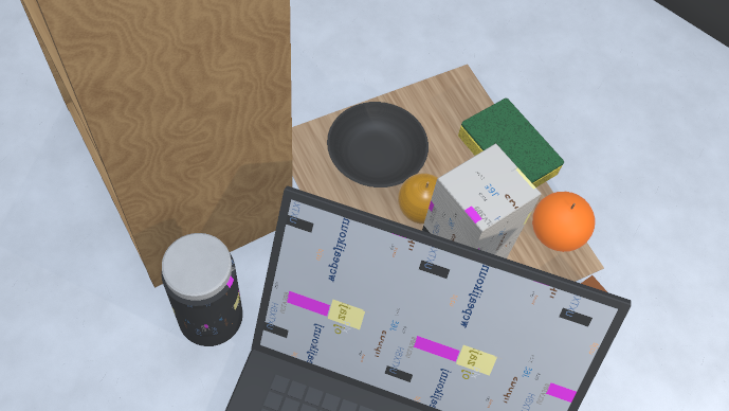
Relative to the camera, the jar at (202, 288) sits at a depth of 75.1 cm.
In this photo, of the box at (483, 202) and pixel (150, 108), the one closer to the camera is pixel (150, 108).
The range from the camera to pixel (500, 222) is 77.1 cm.
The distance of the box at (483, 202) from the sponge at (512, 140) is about 24.8 cm.
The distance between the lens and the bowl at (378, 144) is 100.9 cm.
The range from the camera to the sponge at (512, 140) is 99.4 cm.
